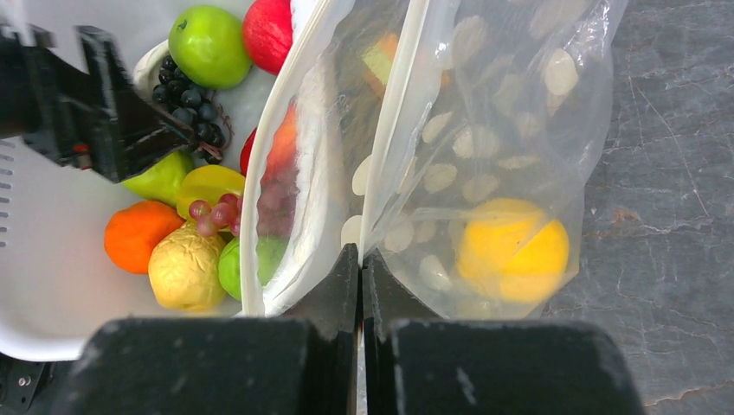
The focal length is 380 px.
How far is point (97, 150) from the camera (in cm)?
25.9
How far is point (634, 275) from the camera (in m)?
0.288
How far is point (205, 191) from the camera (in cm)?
34.4
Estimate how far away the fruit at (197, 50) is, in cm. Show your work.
Actual span: about 6.8 cm
Edges: (173, 57), (241, 39)
Apparent span = sqrt((241 - 173)^2 + (57 - 39)^2) = 70 px
Depth = focal length * actual span / apparent span = 380 * 6.8 / 70 = 36.9 cm
